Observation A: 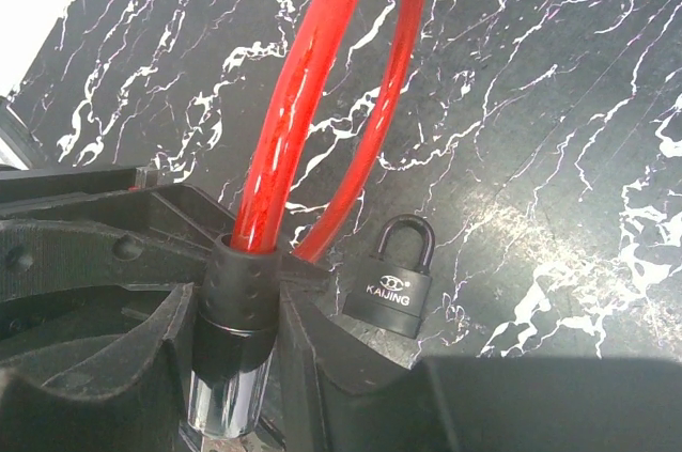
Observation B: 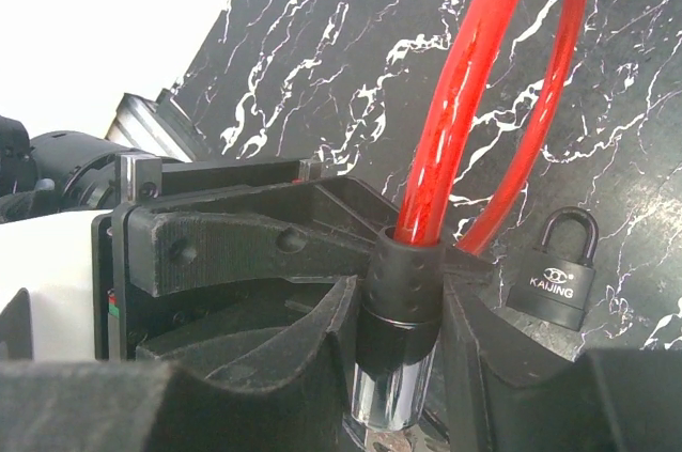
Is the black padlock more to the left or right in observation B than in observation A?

Right.

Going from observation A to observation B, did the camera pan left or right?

Left.

